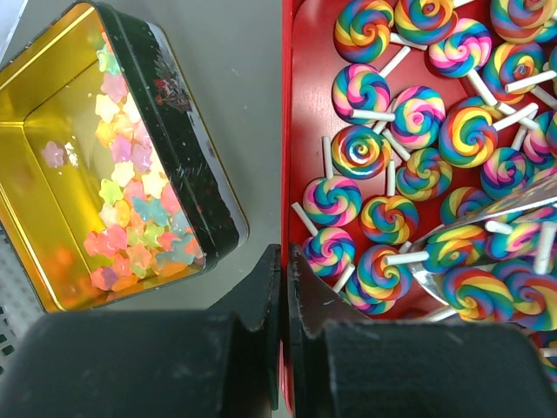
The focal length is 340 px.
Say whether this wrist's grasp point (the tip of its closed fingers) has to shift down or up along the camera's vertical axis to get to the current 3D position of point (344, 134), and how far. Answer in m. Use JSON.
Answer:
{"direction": "up", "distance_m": 0.056}

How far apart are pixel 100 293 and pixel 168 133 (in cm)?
18.1

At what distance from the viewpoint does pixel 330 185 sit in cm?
17.2

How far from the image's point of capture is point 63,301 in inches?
10.93

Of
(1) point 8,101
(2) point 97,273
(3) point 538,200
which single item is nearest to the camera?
(3) point 538,200

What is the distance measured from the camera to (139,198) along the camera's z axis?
0.868 feet

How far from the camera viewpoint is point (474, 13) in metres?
0.15

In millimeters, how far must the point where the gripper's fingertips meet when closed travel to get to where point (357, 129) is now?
69

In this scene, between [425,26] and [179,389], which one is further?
[425,26]

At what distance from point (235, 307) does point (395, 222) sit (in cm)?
11.3

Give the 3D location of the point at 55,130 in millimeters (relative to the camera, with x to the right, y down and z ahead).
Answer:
(-194, -68, 287)

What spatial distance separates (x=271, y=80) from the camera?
0.22 m

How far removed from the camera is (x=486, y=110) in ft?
0.51

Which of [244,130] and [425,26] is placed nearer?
[425,26]

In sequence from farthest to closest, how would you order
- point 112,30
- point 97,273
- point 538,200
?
point 97,273 > point 112,30 > point 538,200

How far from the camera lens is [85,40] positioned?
22.5 centimetres

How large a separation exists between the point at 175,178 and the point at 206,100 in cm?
6.9

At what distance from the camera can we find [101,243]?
0.29m

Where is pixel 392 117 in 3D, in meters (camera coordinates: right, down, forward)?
(0.052, -0.043, 0.159)

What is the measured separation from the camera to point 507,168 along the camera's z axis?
0.505 ft

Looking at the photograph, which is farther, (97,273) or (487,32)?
(97,273)

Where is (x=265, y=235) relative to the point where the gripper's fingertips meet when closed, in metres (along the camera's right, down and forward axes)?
(-0.013, -0.001, 0.094)

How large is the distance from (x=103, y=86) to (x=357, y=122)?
20.0 centimetres

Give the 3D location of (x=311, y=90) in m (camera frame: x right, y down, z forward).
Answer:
(0.014, -0.059, 0.168)

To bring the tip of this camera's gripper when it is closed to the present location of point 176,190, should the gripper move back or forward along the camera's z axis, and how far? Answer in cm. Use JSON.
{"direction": "forward", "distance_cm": 4.6}

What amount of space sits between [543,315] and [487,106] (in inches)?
3.61

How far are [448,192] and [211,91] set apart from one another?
0.534 ft
